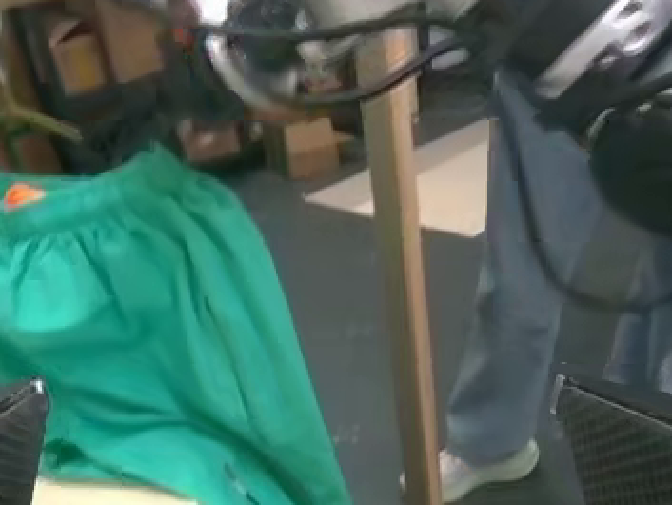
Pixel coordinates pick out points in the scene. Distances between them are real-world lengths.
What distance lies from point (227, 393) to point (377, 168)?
322mm

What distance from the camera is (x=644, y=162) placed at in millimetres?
328

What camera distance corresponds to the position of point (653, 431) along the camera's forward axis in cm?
8.5

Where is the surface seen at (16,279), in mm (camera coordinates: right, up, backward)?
(-198, -16, -447)

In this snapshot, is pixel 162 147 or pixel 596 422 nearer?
pixel 596 422

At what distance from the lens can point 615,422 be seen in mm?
93

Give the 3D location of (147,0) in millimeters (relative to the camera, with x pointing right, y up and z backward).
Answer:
(-98, 129, -393)

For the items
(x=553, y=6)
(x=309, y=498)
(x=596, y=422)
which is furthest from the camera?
(x=309, y=498)

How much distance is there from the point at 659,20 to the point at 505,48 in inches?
2.26

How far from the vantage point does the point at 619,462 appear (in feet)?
0.301

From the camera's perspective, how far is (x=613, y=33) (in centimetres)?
32.2

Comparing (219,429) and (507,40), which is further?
(219,429)

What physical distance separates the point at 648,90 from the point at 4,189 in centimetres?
38.5

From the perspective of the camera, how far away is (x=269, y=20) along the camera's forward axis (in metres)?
0.361

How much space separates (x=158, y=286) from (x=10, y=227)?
4.20 inches

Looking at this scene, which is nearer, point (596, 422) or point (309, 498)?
point (596, 422)

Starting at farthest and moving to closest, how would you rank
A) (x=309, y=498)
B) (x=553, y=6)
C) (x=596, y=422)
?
1. (x=309, y=498)
2. (x=553, y=6)
3. (x=596, y=422)

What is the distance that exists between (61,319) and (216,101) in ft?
0.536

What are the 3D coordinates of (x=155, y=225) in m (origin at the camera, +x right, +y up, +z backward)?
(-0.107, 0.016, -0.440)

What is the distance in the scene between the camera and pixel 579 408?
10.4 cm

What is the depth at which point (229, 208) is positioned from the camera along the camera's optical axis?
1.412 ft

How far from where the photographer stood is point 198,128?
17.00 inches

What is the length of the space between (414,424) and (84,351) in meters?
0.421
